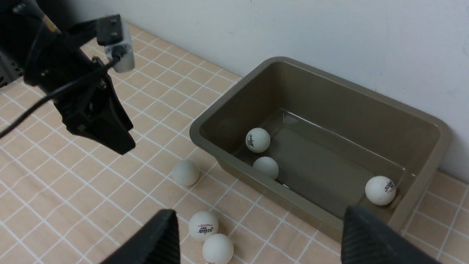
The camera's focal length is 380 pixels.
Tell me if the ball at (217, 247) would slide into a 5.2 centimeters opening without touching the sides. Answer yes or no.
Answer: yes
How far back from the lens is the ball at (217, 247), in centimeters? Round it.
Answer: about 47 centimeters
